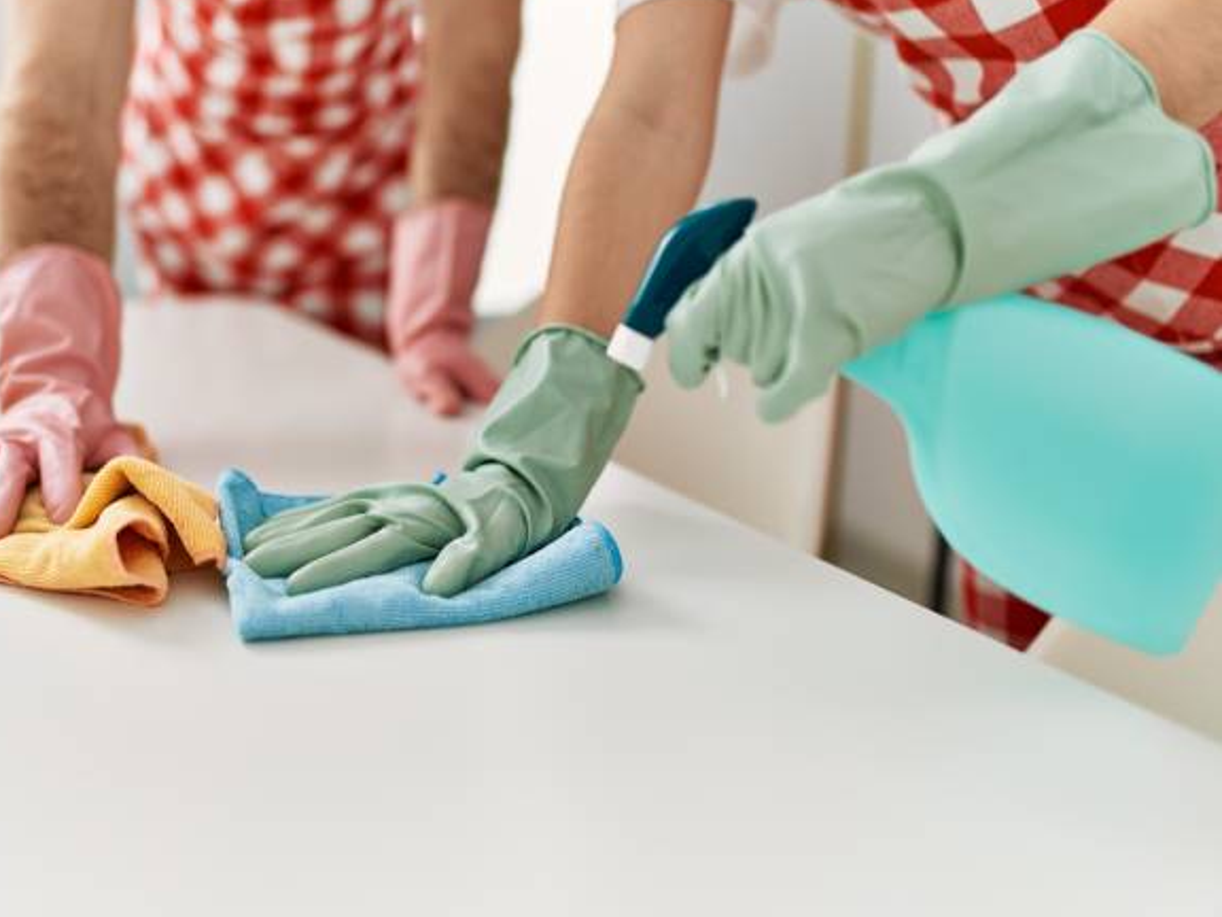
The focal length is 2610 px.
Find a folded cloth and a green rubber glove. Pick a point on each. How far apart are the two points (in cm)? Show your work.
Folded cloth: pixel (399, 586), depth ≈ 153.7 cm
Green rubber glove: pixel (949, 223), depth ≈ 136.6 cm
Difference across the image ≈ 35.5 cm
Depth difference = 153.7 - 136.6 = 17.1 cm
Distance = √(difference across the image² + depth difference²) = √(35.5² + 17.1²) = 39.4 cm
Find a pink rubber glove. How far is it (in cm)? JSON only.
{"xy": [39, 395], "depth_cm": 182.6}
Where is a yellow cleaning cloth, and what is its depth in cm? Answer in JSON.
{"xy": [73, 552], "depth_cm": 156.1}
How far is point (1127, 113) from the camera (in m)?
1.360
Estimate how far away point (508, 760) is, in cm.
136.5
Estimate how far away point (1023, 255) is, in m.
1.371
